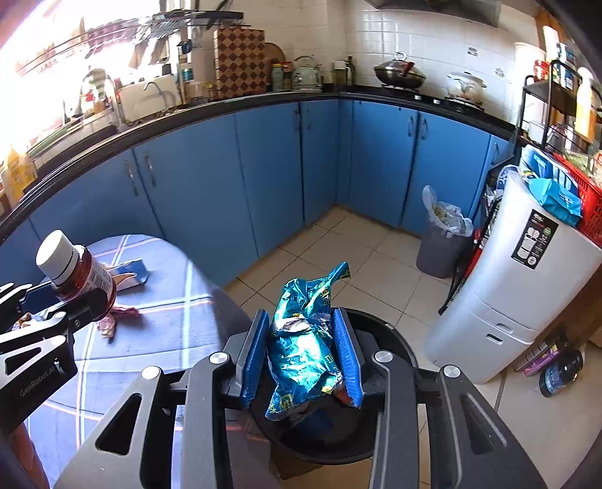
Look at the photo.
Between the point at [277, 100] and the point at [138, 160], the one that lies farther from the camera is the point at [277, 100].
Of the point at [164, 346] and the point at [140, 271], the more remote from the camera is the point at [140, 271].
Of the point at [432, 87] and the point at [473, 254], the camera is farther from the point at [432, 87].
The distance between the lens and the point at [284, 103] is 81.7 centimetres.
